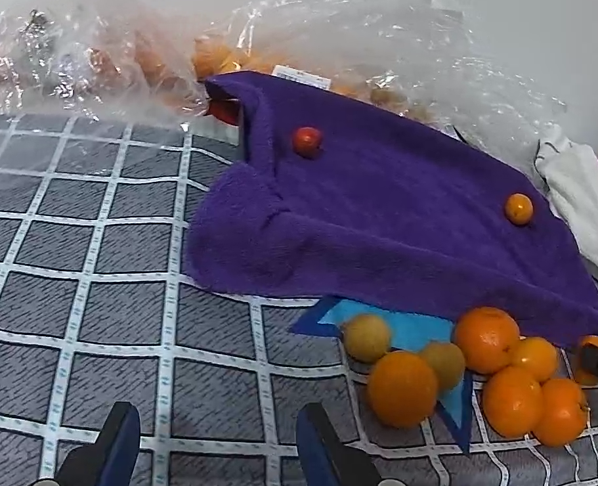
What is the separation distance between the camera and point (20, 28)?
9.36 inches

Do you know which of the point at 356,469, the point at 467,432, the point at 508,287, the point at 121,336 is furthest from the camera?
the point at 508,287

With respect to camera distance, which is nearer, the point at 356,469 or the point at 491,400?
the point at 356,469

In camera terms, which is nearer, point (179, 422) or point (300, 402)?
point (179, 422)

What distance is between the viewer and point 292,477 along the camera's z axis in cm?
13.5

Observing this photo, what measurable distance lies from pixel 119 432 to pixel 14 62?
11.29 inches

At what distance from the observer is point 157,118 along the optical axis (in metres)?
0.288

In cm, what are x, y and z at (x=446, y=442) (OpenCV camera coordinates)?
(7.7, 9.3, 17.2)

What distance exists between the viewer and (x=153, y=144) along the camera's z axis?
0.848ft

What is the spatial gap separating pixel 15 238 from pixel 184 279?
9.4 cm

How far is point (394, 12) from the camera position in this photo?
41.7 centimetres

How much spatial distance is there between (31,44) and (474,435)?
1.297 feet

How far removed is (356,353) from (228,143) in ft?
0.599

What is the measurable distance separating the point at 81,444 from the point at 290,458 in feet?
0.264

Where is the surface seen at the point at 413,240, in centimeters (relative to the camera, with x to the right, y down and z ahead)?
(8.1, -0.3, 27.7)

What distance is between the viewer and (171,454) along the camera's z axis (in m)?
0.126

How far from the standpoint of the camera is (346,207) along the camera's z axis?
0.276 meters

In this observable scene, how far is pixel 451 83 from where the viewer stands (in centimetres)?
44.8

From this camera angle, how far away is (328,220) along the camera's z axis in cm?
25.6

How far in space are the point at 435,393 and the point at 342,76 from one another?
1.176ft

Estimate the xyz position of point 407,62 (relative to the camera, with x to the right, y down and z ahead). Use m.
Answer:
(0.137, -0.217, 0.441)

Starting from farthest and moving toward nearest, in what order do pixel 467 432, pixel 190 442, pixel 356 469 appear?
pixel 467 432 > pixel 190 442 > pixel 356 469

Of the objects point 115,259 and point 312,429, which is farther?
point 115,259
